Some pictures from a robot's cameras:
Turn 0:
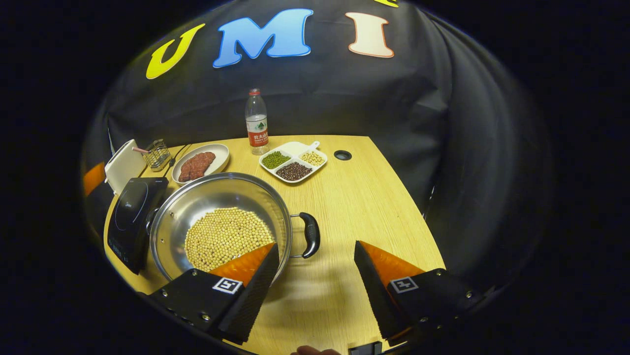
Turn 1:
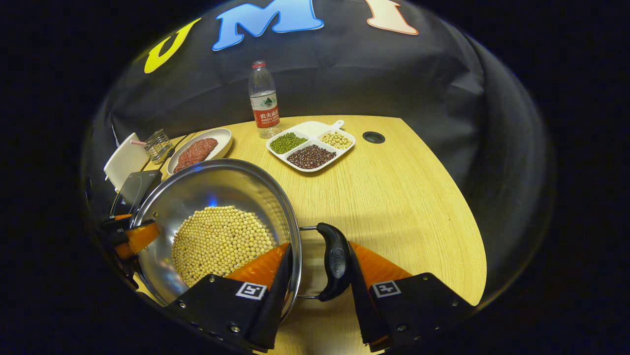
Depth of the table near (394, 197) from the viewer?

8.7 in

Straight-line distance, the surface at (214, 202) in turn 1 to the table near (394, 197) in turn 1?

11.3 in

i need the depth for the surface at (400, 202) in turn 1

8.4 in

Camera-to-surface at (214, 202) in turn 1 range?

8.6 in

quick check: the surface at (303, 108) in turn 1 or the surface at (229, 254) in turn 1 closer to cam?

The surface at (229, 254) in turn 1

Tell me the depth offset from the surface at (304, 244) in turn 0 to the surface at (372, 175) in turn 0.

5.9 in

